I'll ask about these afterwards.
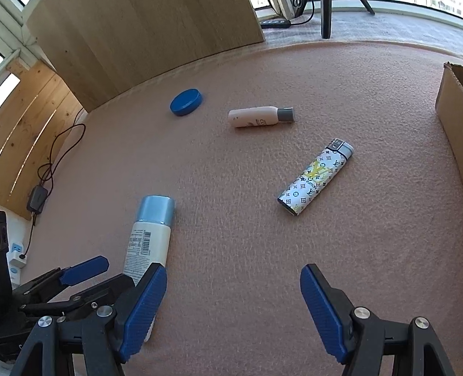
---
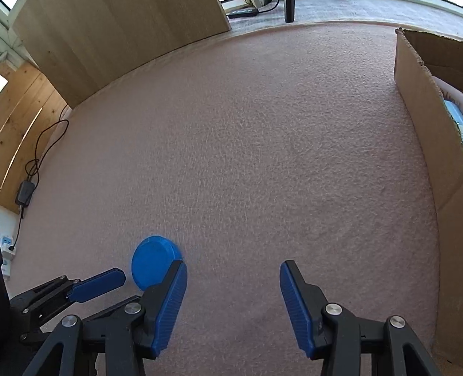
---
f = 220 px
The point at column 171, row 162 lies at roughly twenty-three centimetres from the camera.
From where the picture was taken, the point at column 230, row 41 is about thirty-two centimetres away.
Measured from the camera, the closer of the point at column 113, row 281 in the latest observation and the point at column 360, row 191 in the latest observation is the point at column 360, row 191 in the latest observation.
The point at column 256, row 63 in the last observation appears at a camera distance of twenty-six centimetres.
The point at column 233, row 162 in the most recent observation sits twenty centimetres from the camera.
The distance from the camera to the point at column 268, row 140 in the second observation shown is twenty centimetres.
